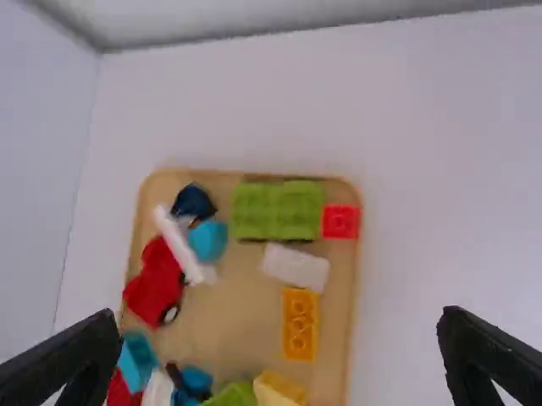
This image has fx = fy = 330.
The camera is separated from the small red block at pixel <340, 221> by 30 cm.
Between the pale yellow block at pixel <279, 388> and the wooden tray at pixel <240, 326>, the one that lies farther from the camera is the wooden tray.
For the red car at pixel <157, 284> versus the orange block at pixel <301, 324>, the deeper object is the red car.
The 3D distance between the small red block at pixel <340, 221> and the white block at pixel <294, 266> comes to 6 cm.
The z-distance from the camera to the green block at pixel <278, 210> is 32 cm.
